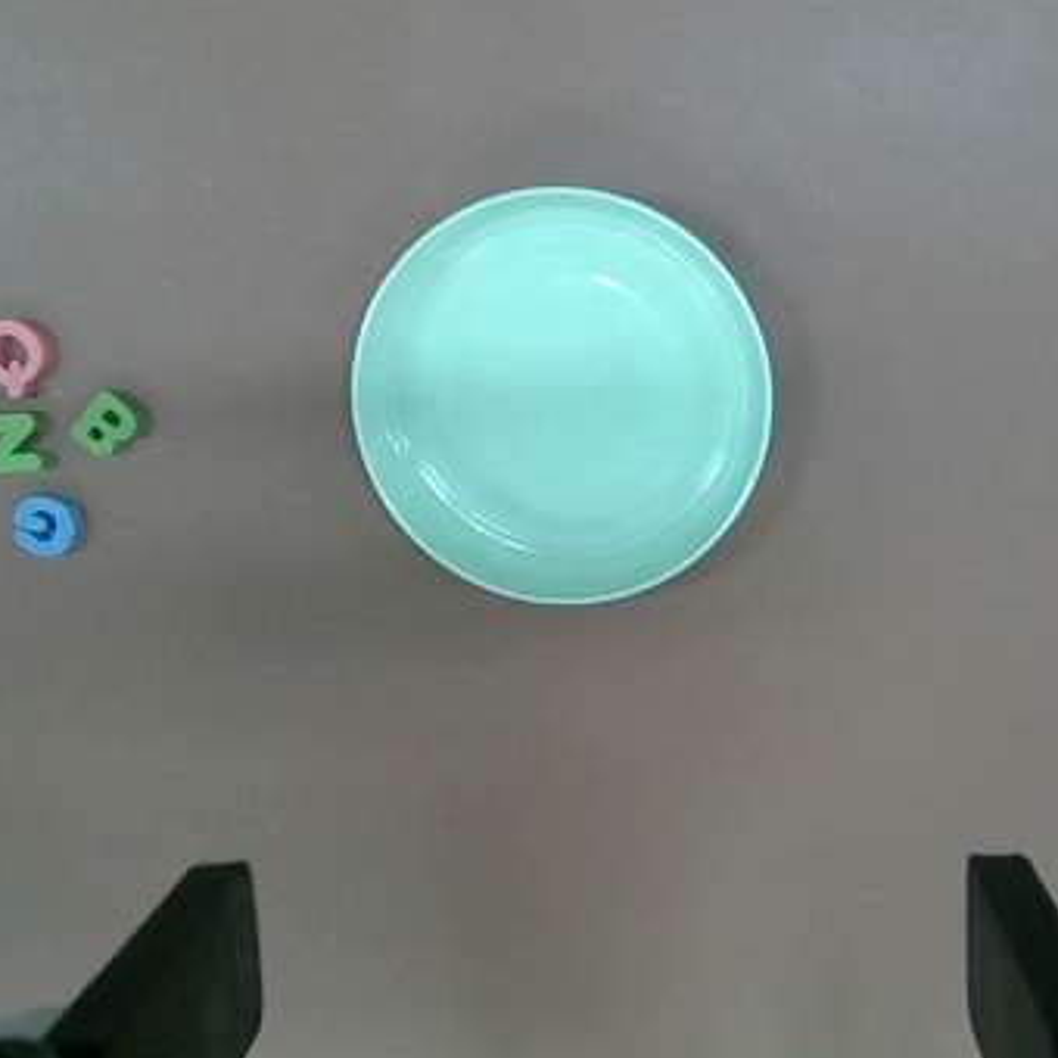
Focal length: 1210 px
Operator: the green plate broader than 5 in
Robot: Yes
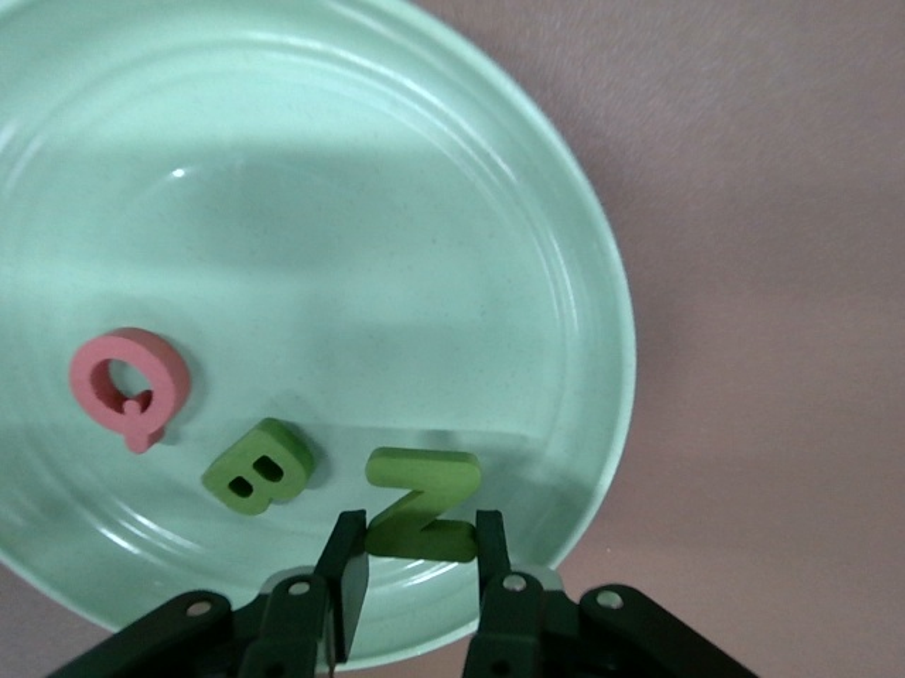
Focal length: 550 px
Operator: the pink letter broader than 3 in
Robot: No
